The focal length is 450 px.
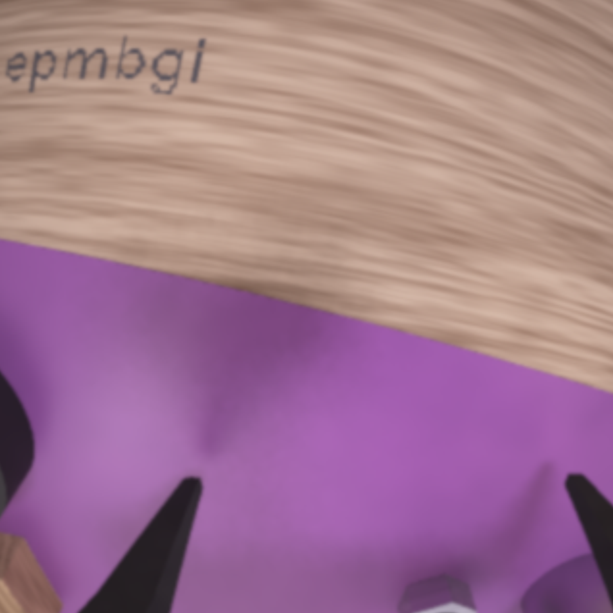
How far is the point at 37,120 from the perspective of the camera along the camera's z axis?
8.8 cm

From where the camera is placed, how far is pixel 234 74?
0.09 m

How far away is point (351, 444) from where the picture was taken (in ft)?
0.38

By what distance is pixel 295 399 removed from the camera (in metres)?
0.11

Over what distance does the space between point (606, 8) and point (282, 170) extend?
88 millimetres

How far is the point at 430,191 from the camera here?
0.09 metres

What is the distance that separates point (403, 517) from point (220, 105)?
12.4cm

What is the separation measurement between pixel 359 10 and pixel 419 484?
0.404 feet

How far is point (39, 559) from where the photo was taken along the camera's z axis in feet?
0.46

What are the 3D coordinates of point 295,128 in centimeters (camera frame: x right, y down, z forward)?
(-0.3, -3.7, 9.0)

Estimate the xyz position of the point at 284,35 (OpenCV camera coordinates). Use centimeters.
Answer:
(-0.5, -5.6, 8.3)

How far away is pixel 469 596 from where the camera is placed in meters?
0.13

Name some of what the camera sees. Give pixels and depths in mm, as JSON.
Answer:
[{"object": "nut", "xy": [434, 600], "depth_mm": 129}, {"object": "block", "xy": [6, 583], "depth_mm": 116}]

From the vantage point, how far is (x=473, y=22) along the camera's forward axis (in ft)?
0.26
